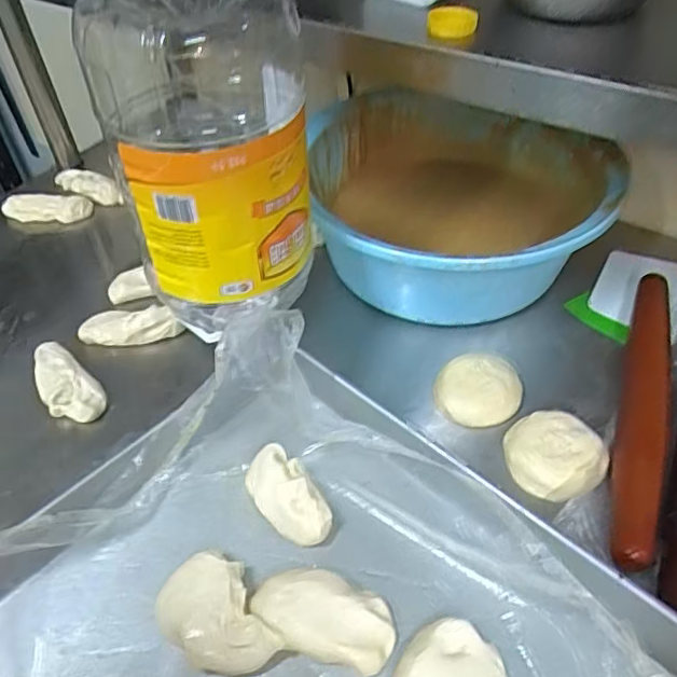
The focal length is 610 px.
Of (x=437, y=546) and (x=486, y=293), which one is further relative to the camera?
(x=486, y=293)

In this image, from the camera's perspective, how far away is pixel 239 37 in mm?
450

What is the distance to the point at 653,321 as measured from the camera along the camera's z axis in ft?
2.073

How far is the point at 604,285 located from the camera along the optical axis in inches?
28.00

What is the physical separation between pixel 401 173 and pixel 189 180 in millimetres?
449

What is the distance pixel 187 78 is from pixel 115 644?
0.446 meters

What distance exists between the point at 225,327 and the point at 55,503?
0.200 meters

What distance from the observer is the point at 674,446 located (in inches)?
21.36

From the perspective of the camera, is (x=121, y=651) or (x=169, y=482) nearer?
(x=121, y=651)

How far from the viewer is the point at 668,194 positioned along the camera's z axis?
2.482ft

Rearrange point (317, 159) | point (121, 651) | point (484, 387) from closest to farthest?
1. point (121, 651)
2. point (484, 387)
3. point (317, 159)

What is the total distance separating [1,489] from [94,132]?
2.811ft

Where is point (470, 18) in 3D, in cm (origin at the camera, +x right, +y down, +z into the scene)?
(11.2, -27.1, 51.7)

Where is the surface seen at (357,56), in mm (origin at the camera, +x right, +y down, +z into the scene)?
(20, -292, 631)

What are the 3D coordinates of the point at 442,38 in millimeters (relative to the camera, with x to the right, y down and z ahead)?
(86, -248, 504)

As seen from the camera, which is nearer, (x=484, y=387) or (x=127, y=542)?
(x=127, y=542)

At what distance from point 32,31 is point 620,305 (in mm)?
913

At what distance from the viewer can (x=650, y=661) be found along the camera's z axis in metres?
0.417

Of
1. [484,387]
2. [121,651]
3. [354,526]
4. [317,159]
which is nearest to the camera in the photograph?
[121,651]

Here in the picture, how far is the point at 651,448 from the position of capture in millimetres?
538

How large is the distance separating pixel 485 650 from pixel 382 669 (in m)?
0.075

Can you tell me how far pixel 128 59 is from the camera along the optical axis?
446 millimetres

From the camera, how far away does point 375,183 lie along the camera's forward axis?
806 mm
